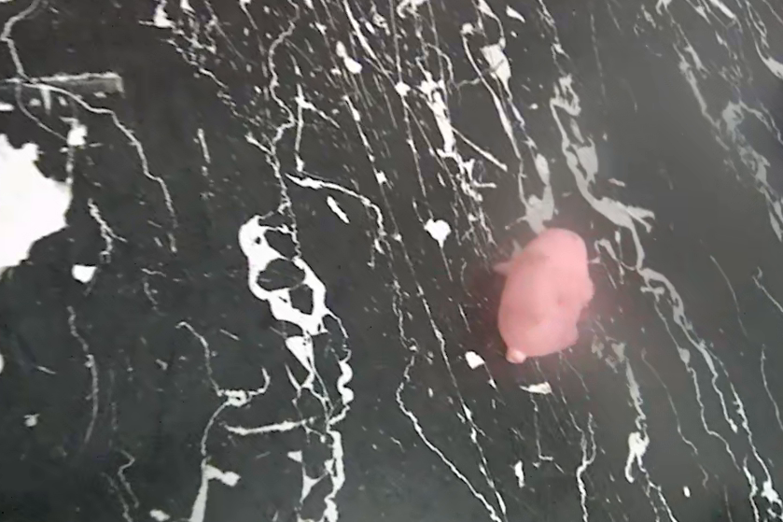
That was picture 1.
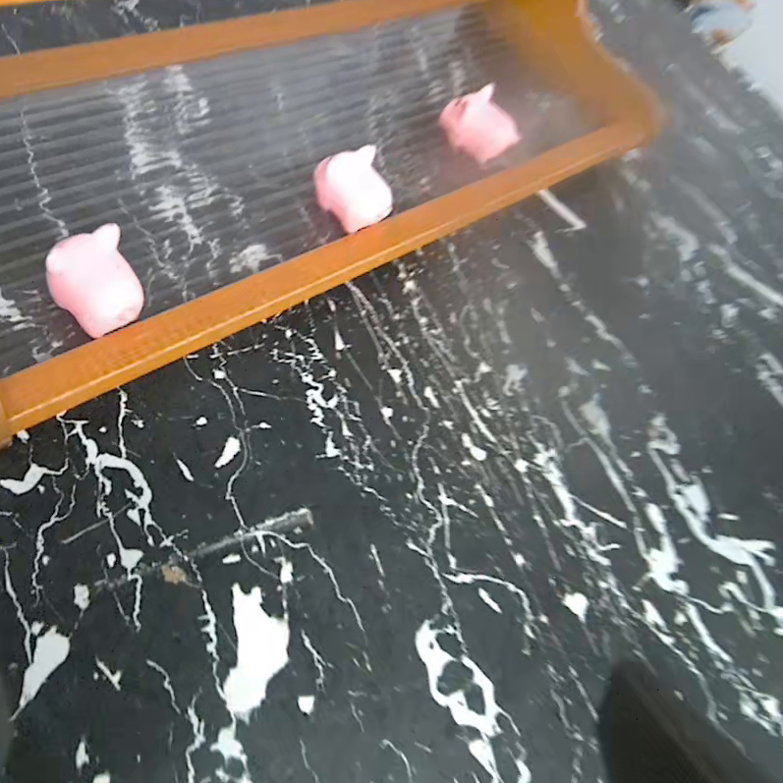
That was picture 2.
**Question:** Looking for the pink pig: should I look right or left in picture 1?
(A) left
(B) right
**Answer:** B

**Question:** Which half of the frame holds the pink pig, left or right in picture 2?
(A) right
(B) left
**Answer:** B

